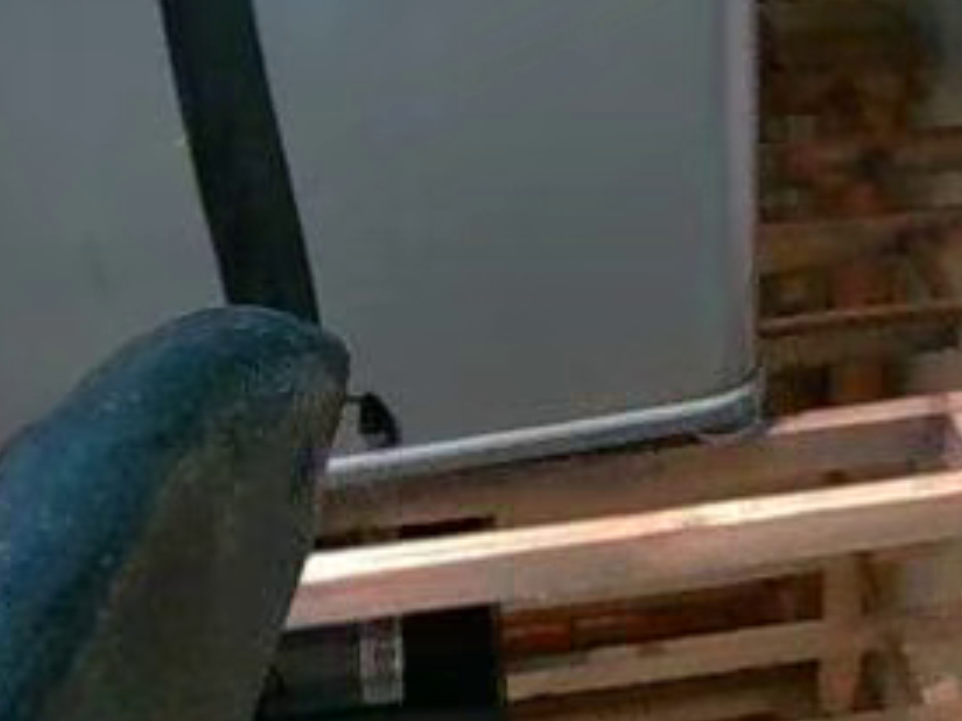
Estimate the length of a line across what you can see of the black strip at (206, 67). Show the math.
True size ≈ 1.6 cm
Edges: (174, 74), (264, 57)
Size in the image = √((264 - 174)² + (74 - 57)²) = 92 px
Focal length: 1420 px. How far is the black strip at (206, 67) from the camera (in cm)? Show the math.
Distance = focal length × true size / size in the image = 1420 × 1.6 / 92 = 24.7 cm
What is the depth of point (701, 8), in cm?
25.3
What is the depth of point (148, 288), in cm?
26.7
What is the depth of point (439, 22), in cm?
24.5
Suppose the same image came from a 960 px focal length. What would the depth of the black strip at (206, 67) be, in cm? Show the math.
Distance = focal length × true size / size in the image = 960 × 1.6 / 92 = 16.7 cm
